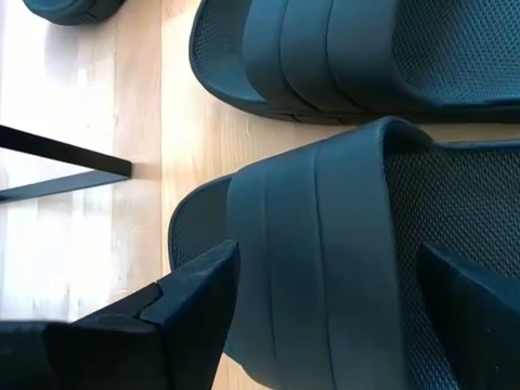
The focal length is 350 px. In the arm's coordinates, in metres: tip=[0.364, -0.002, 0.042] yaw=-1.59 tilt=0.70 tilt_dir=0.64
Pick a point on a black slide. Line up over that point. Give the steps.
Black slide: at (337, 210)
Going straight down, the gripper lands at: (328, 259)
Offset right in the picture ≈ 0.007 m
Offset up in the picture ≈ 0.014 m
Picture right, in the arm's axes = (cos(yaw), sin(yaw)) = (cos(-1.59), sin(-1.59)) = (-0.019, -1.000)
Picture up, in the arm's axes = (-sin(yaw), cos(yaw)) = (1.000, -0.019)
Move = offset right · picture right + offset up · picture up = 0.007 · (-0.019, -1.000) + 0.014 · (1.000, -0.019) = (0.014, -0.007) m
New position = tip + move = (0.364, -0.002) + (0.014, -0.007) = (0.378, -0.009) m
Length of the move = √(0.014² + (-0.007)²) = 0.016 m
Lined up before moving (within 0.02 m)? 0.016 < 0.02, so yes
